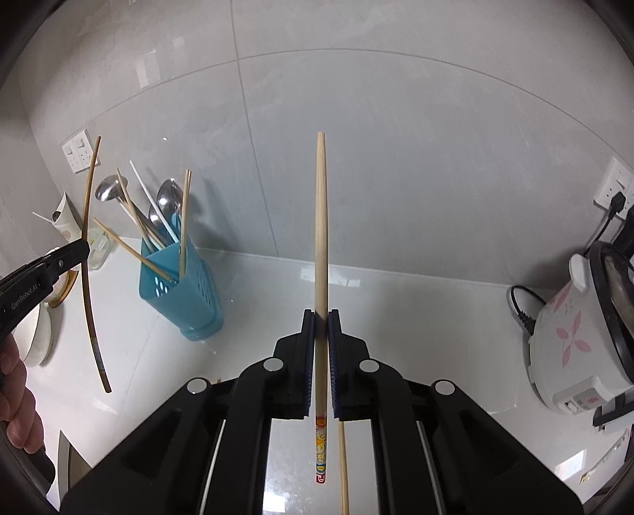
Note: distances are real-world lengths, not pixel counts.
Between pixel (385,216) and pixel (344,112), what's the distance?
About 15.6cm
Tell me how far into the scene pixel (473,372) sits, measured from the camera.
About 29.5cm
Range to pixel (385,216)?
About 33.2cm
